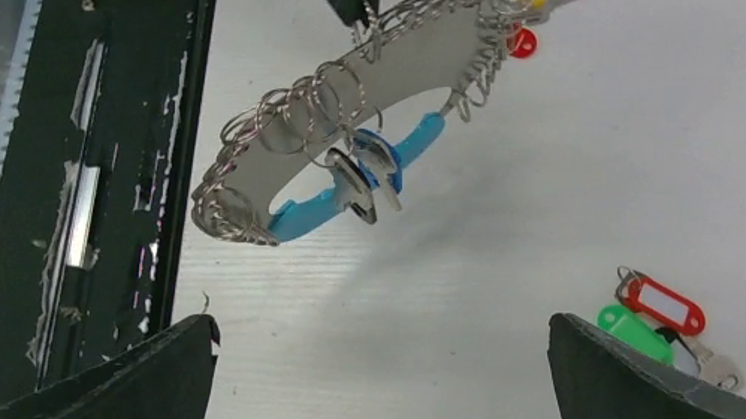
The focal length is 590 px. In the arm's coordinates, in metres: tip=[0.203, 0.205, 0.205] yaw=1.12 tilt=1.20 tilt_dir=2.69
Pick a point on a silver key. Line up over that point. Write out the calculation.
Silver key: pixel (365, 187)
Going straight down, the gripper lands at: (390, 394)
Error right in the picture ~ -0.009 m
Error up in the picture ~ 0.071 m
Picture right, in the arm's axes = (cos(yaw), sin(yaw)) = (cos(1.12), sin(1.12)) = (0.436, 0.900)
Picture up, in the arm's axes = (-sin(yaw), cos(yaw)) = (-0.900, 0.436)
Move = error right * picture right + error up * picture up = -0.009 * (0.436, 0.900) + 0.071 * (-0.900, 0.436) = (-0.068, 0.023) m
New position = tip + move = (0.203, 0.205) + (-0.068, 0.023) = (0.135, 0.228) m
Length of the move = sqrt((-0.068)**2 + 0.023**2) = 0.072 m
Lined up to begin with (within 0.02 m)? 0.072 >= 0.02, so no
